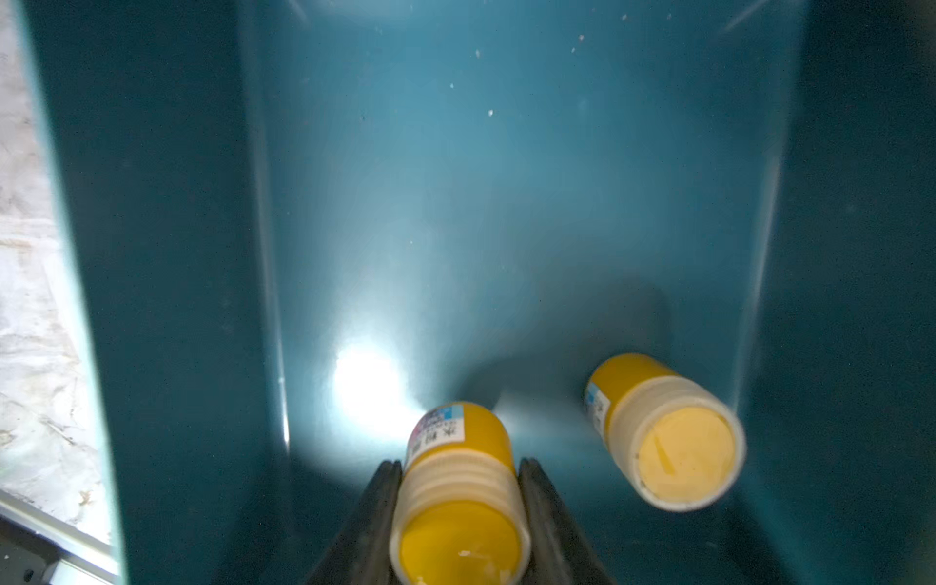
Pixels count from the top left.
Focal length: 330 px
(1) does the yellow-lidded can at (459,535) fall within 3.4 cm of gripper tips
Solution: Yes
